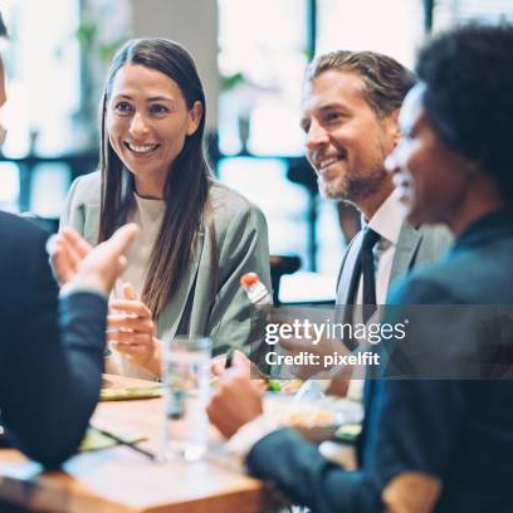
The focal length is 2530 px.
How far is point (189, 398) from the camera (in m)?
3.17
